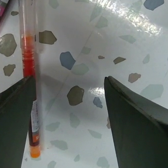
What is the distance that the fingertips are from the orange pen @ (27, 49) (mm)? 40
